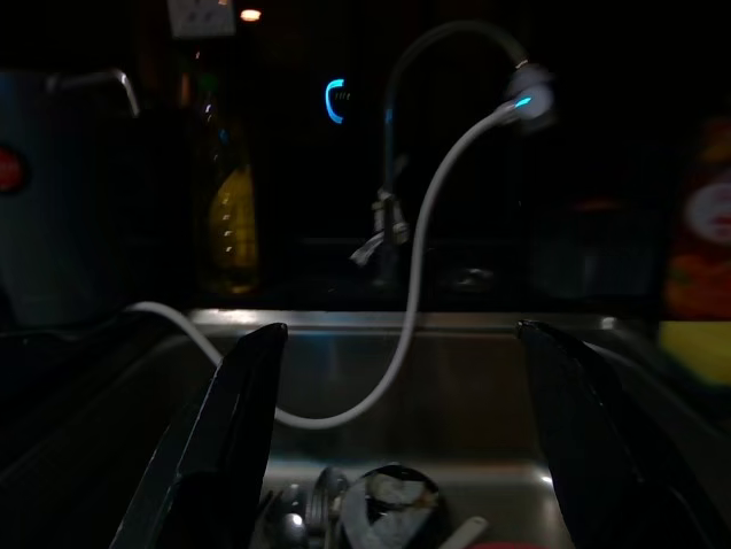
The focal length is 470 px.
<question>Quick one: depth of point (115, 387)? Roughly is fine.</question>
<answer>Roughly 43 centimetres.</answer>
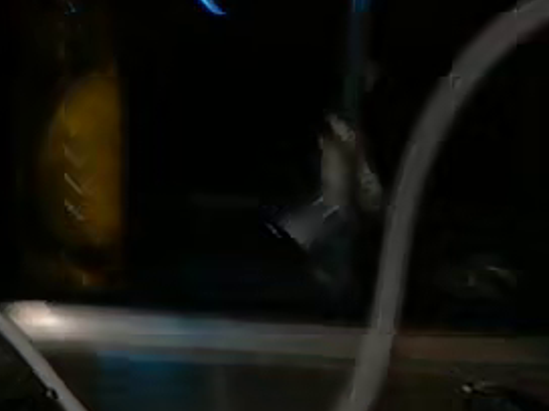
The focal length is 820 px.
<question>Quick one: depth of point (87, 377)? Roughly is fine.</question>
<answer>Roughly 56 centimetres.</answer>
